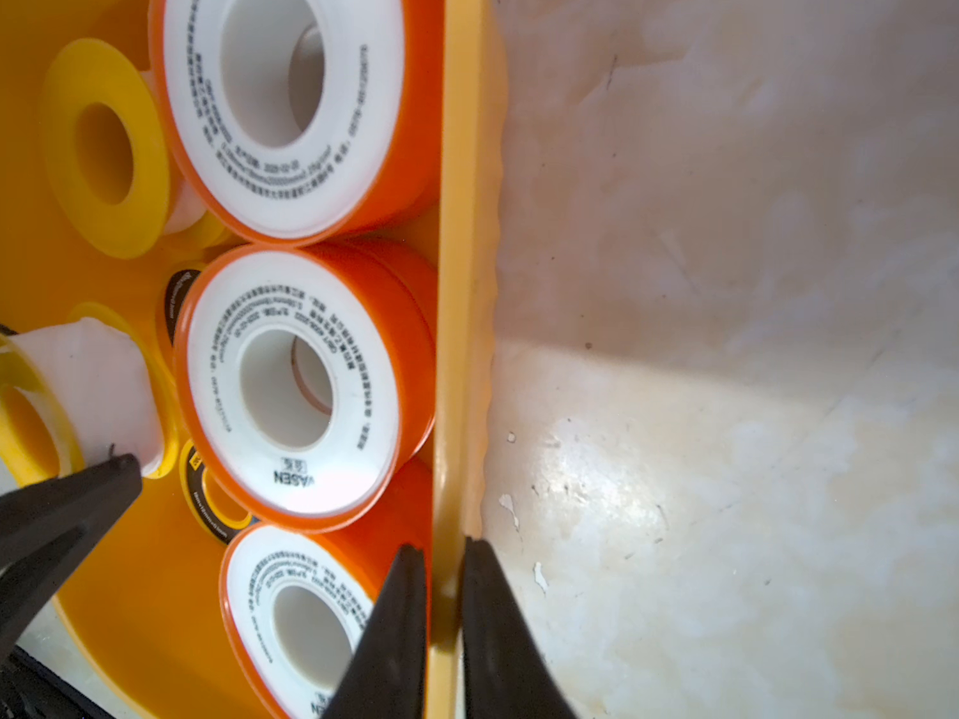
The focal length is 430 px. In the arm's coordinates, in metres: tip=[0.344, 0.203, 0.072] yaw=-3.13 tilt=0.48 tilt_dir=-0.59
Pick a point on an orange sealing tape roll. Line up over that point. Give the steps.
Orange sealing tape roll: at (305, 337)
Going straight down, the gripper lands at: (513, 450)
Error right in the image ≈ -0.042 m
Error up in the image ≈ 0.043 m
Image right, in the arm's axes = (cos(yaw), sin(yaw)) = (cos(-3.13), sin(-3.13)) = (-1.000, -0.012)
Image up, in the arm's axes = (-sin(yaw), cos(yaw)) = (0.012, -1.000)
Move = error right * image right + error up * image up = -0.042 * (-1.000, -0.012) + 0.043 * (0.012, -1.000) = (0.043, -0.042) m
Target = tip + move = (0.344, 0.203) + (0.043, -0.042) = (0.387, 0.161) m
Length of the move = sqrt(0.043^2 + (-0.042)^2) = 0.060 m
Lined up already (within 0.02 m)? 0.060 >= 0.02, so no
